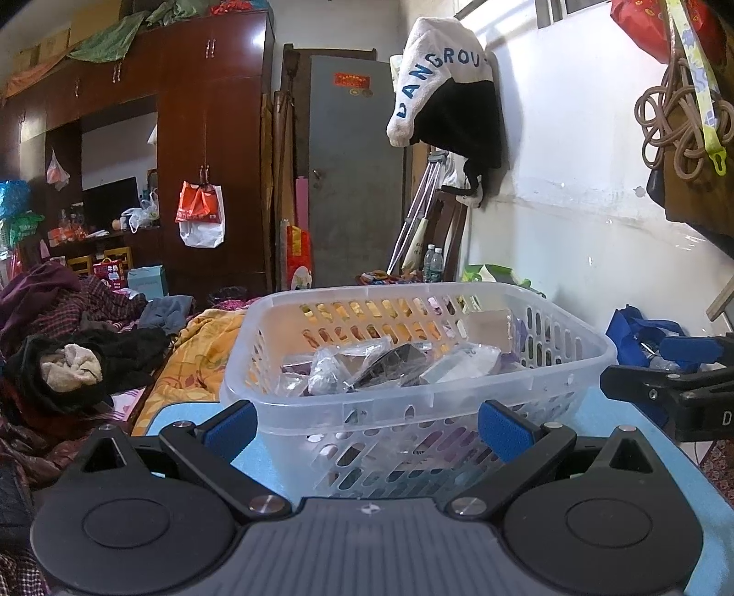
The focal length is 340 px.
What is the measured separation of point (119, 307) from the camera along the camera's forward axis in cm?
118.7

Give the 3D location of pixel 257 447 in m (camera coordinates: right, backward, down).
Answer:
(-0.105, -0.303, 0.116)

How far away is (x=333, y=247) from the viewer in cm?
268.1

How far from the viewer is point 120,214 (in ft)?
6.970

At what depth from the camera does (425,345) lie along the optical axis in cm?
25.2

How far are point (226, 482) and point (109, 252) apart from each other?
9.123ft

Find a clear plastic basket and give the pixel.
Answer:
(459, 399)

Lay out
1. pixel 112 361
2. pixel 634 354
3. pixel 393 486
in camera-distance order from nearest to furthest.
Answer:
1. pixel 393 486
2. pixel 634 354
3. pixel 112 361

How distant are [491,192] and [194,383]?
1.341 m

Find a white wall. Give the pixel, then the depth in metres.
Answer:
(574, 184), 0.832 metres

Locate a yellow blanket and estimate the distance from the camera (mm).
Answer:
(202, 349), 1006 mm

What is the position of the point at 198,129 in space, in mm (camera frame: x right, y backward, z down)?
(-1152, -1853, -1346)

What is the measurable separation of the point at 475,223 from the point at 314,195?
4.808 feet

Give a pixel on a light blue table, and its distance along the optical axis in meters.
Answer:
(597, 413), 0.334 meters

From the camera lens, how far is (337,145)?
2371 millimetres

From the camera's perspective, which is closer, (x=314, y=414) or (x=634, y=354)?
(x=314, y=414)

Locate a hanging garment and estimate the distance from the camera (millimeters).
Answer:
(445, 83), 996 millimeters

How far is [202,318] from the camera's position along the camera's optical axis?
1151mm

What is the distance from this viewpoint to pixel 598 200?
2.446ft

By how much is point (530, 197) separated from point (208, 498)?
1277 millimetres

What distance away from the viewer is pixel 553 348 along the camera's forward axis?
0.961ft

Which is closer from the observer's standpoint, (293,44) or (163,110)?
(163,110)
